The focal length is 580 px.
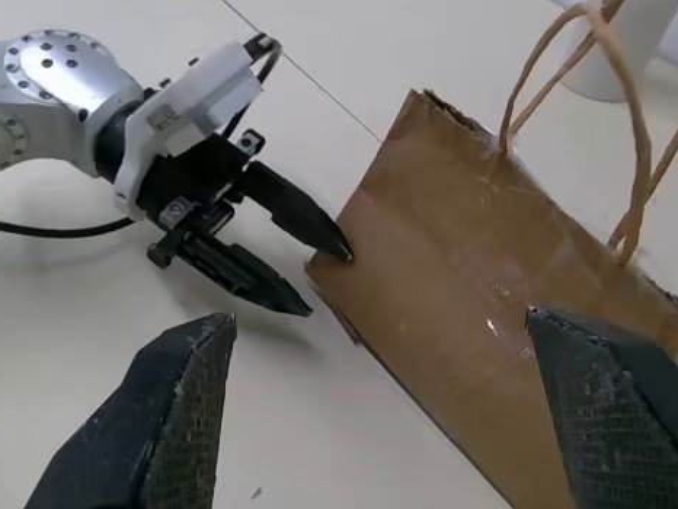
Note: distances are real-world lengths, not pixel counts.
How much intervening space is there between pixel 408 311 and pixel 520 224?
77 millimetres

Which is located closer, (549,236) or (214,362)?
(214,362)

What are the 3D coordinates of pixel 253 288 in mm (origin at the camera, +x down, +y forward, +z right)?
(17, 290, -43)

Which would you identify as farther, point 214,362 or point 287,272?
point 287,272

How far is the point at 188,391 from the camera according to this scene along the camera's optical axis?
73 millimetres

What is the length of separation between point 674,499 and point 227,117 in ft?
0.75

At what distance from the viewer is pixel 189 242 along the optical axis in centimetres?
29.0

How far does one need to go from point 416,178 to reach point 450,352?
8.9cm

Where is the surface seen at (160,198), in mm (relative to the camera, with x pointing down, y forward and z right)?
(-28, 286, -89)

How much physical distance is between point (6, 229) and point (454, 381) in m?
0.28

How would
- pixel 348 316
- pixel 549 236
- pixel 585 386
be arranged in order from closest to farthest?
pixel 585 386 < pixel 549 236 < pixel 348 316

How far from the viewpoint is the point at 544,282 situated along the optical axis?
25.0 cm

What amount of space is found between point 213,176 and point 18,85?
102mm

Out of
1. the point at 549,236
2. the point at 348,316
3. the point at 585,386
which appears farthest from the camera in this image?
the point at 348,316

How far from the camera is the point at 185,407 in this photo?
72mm

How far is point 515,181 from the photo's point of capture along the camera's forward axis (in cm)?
25.5

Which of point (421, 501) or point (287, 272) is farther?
point (287, 272)

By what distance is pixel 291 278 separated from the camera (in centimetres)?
36.1

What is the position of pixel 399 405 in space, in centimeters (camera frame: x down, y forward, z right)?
(8.0, 30.5, 3.2)

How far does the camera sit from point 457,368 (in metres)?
0.28

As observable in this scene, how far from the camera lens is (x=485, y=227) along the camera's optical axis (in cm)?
27.0

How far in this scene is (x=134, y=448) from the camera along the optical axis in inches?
2.42

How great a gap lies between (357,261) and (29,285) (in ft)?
0.62
